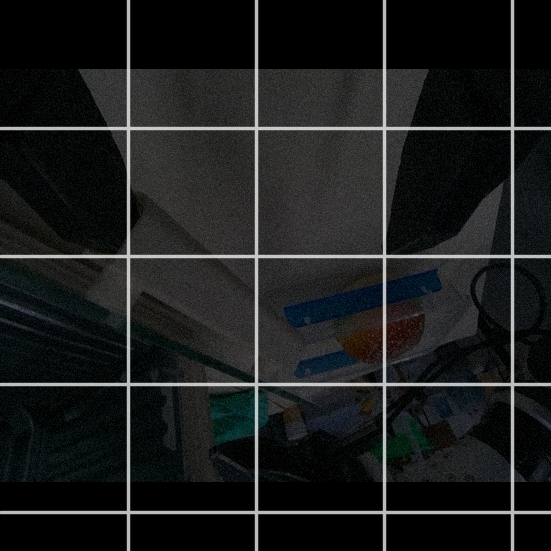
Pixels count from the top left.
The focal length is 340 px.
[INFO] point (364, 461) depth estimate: 25 cm.
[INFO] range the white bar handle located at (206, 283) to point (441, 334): 35 cm.
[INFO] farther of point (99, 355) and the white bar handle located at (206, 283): Point (99, 355).
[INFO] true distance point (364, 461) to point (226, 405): 33 cm.
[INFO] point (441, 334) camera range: 38 cm.
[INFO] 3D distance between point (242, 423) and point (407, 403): 36 cm.
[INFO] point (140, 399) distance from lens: 29 cm.
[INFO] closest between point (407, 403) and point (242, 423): Point (407, 403).
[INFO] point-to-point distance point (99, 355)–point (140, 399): 5 cm.
